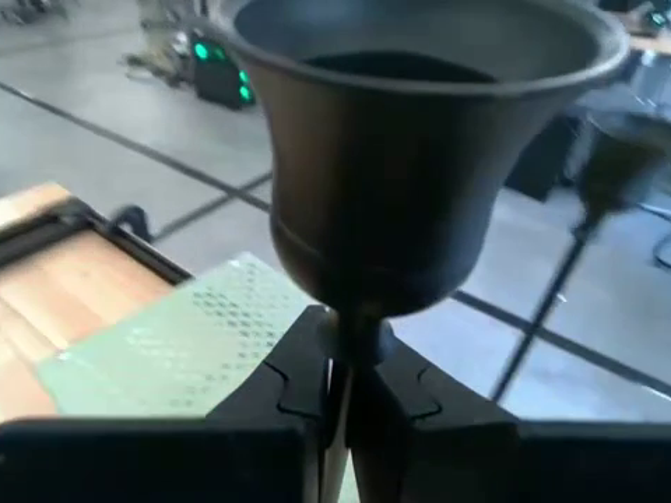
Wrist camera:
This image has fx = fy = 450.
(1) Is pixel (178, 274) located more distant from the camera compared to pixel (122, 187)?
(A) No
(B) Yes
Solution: A
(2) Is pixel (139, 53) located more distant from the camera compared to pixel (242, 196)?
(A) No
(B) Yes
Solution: B
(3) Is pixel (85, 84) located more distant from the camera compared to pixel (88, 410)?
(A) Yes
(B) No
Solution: A
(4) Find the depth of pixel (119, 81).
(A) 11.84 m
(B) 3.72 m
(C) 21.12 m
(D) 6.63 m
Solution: B
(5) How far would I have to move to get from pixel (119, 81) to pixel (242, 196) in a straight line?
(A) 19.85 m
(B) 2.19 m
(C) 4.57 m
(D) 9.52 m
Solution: B
